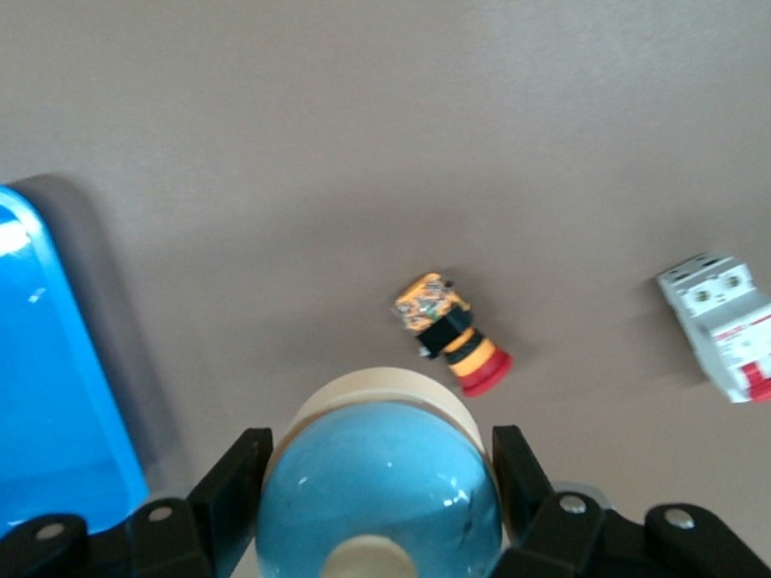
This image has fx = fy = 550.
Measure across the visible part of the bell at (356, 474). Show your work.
True span ≈ 5.4 cm
Edge pixels: (264, 474), (493, 474)
Span in pixels = 493 - 264 = 229 px
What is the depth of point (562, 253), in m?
0.34
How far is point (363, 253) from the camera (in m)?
0.35
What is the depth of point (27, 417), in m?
0.40
